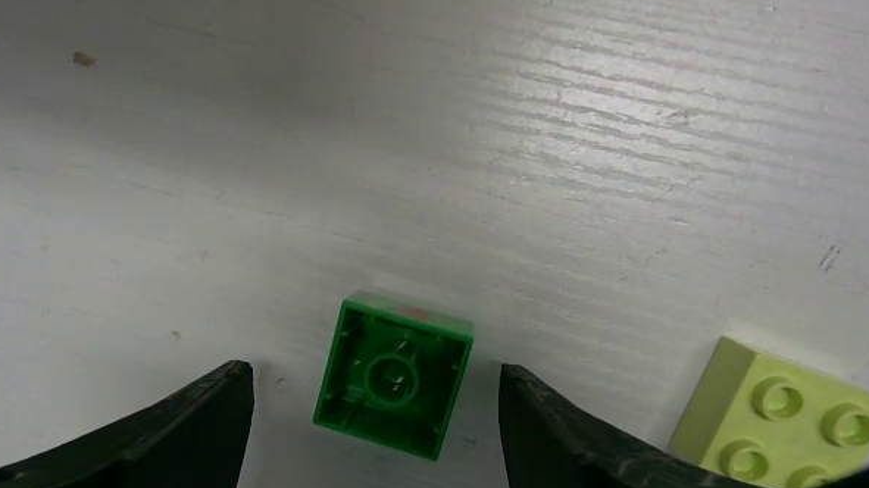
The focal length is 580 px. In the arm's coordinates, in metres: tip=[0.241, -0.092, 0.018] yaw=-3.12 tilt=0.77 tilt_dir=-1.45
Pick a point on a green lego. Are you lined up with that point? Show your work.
Green lego: at (399, 356)
Where the gripper would land if lowered straight down: (372, 376)
Offset right in the image ≈ 0.008 m
Offset up in the image ≈ 0.008 m
Image right, in the arm's axes = (cos(yaw), sin(yaw)) = (cos(-3.12), sin(-3.12)) = (-1.000, -0.022)
Image up, in the arm's axes = (-sin(yaw), cos(yaw)) = (0.022, -1.000)
Move = offset right × image right + offset up × image up = 0.008 × (-1.000, -0.022) + 0.008 × (0.022, -1.000) = (-0.008, -0.008) m
Target = tip + move = (0.241, -0.092) + (-0.008, -0.008) = (0.233, -0.100) m
Distance to move = √((-0.008)² + (-0.008)²) = 0.011 m
Lined up (within 0.02 m)? 0.011 < 0.02, so yes
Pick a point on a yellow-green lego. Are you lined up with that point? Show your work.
Yellow-green lego: at (775, 424)
Where the gripper would land if lowered straight down: (372, 376)
Offset right in the image ≈ 0.093 m
Offset up in the image ≈ -0.006 m
Image right, in the arm's axes = (cos(yaw), sin(yaw)) = (cos(-3.12), sin(-3.12)) = (-1.000, -0.022)
Image up, in the arm's axes = (-sin(yaw), cos(yaw)) = (0.022, -1.000)
Move = offset right × image right + offset up × image up = 0.093 × (-1.000, -0.022) + (-0.006) × (0.022, -1.000) = (-0.093, 0.004) m
Target = tip + move = (0.241, -0.092) + (-0.093, 0.004) = (0.148, -0.088) m
Distance to move = √((-0.093)² + 0.004²) = 0.093 m
Lined up (within 0.02 m)? 0.093 ≥ 0.02, so no
